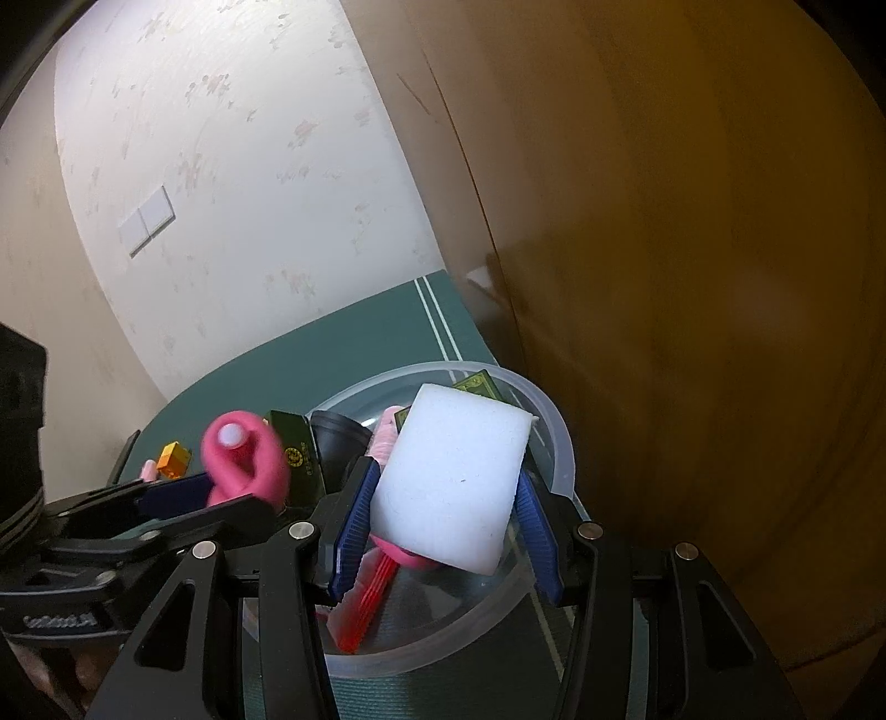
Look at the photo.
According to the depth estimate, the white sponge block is 4.0 in from the camera.
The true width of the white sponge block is 1.7 in.
